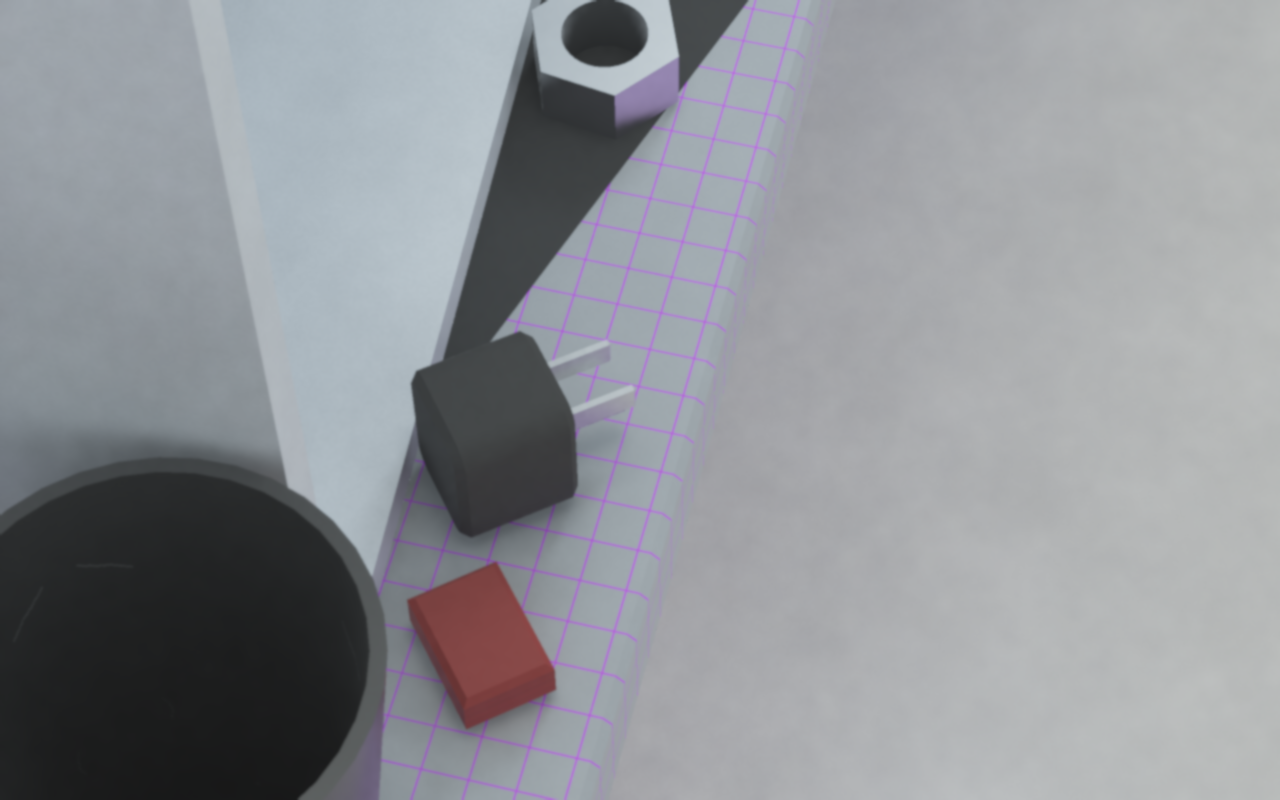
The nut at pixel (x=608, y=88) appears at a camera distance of 698 millimetres.
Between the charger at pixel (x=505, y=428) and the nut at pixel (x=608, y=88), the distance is 107 millimetres.
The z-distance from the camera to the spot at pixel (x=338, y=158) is 695 millimetres.
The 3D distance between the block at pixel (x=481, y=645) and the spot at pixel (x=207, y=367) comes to 133 millimetres.
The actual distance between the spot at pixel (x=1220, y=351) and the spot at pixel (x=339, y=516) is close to 1132 millimetres.
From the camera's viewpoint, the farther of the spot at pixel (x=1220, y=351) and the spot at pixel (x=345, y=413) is the spot at pixel (x=1220, y=351).
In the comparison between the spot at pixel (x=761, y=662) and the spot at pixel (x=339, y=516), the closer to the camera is the spot at pixel (x=339, y=516).
